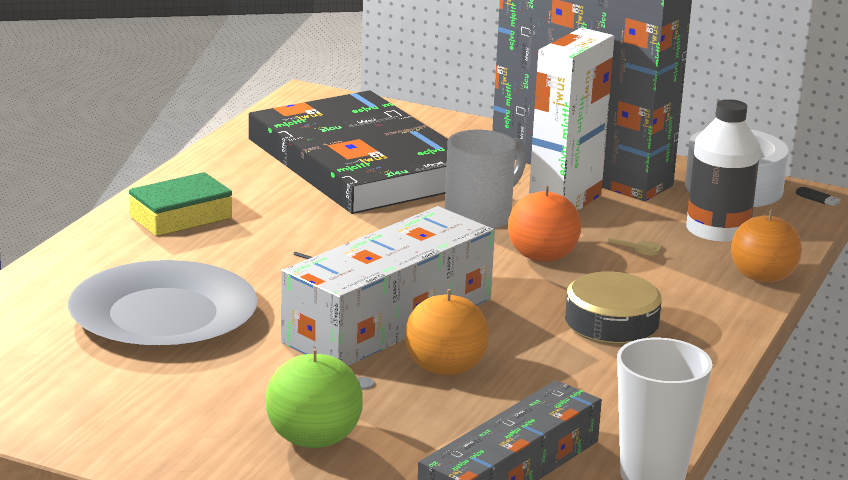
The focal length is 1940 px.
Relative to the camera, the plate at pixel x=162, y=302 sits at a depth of 1.76 m.
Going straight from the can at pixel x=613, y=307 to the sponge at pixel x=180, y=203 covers 0.45 m.
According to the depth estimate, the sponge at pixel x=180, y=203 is 1.90 m from the camera.
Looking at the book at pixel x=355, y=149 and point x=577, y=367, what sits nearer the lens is point x=577, y=367.
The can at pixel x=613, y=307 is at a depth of 1.72 m.
